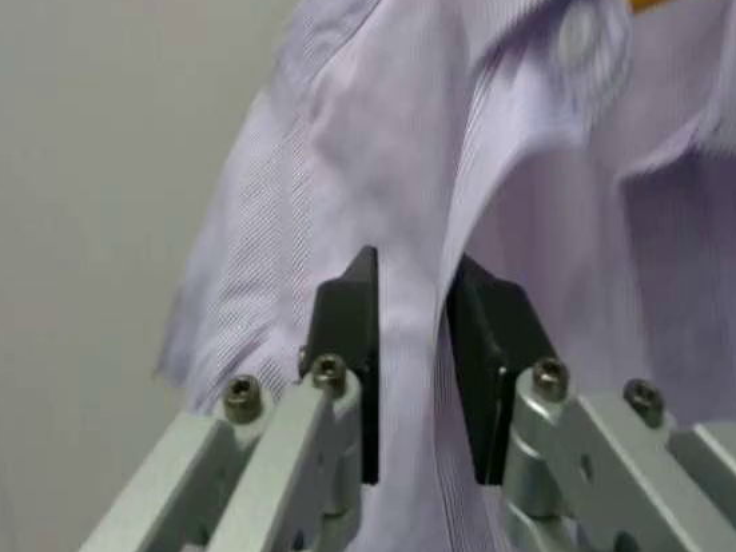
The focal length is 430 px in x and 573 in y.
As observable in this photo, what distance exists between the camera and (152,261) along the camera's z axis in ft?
1.323

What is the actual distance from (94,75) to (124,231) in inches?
4.33

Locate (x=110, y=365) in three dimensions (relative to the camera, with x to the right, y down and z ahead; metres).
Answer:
(-0.225, 0.059, 0.378)

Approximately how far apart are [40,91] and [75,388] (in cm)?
19.3

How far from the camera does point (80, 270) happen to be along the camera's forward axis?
1.231ft

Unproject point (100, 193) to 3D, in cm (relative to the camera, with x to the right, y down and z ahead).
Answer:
(-23.9, -5.6, 38.9)

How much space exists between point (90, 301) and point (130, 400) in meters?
0.073

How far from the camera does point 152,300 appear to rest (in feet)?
1.312

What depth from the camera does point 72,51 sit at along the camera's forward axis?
0.389m

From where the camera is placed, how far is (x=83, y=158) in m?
0.385

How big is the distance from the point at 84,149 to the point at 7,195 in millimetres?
64

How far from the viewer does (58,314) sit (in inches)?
14.33

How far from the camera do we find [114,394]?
378 millimetres

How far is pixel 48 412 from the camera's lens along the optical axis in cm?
36.2

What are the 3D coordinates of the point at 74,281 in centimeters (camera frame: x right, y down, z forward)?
(-25.2, 0.4, 37.2)

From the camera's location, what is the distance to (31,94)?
1.219ft
